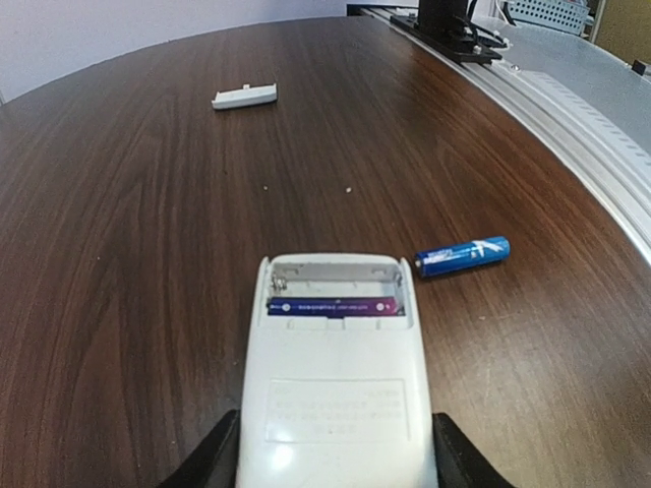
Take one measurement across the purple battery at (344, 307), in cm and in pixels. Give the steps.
True span ≈ 4.2 cm
Edge pixels: (269, 307), (398, 307)
Span in the image = 398 - 269 = 129 px
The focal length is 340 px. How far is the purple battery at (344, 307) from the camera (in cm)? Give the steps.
Distance = focal length × true span / span in the image = 340 × 4.2 / 129 = 11.1 cm
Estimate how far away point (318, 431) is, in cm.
8.1
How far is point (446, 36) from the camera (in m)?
0.339
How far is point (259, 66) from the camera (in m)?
0.296
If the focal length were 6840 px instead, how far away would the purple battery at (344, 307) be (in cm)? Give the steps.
Distance = focal length × true span / span in the image = 6840 × 4.2 / 129 = 222.7 cm
